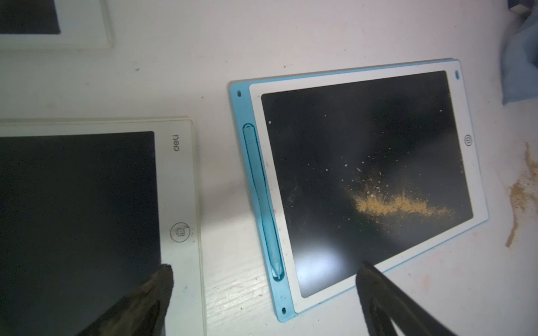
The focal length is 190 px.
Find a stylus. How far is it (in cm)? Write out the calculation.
Position in the image: (249, 131)
Endpoints: (247, 123), (279, 279)
Apparent size = sqrt((279 - 247)^2 + (279 - 123)^2) = 159 px
Actual size ≈ 12.6 cm
Depth = focal length * actual size / apparent size = 190 * 12.6 / 159 = 15.1 cm
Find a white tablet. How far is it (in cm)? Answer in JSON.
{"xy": [367, 170], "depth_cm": 18.9}
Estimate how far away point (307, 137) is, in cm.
17.1
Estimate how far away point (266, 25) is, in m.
0.165
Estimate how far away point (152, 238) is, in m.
0.135
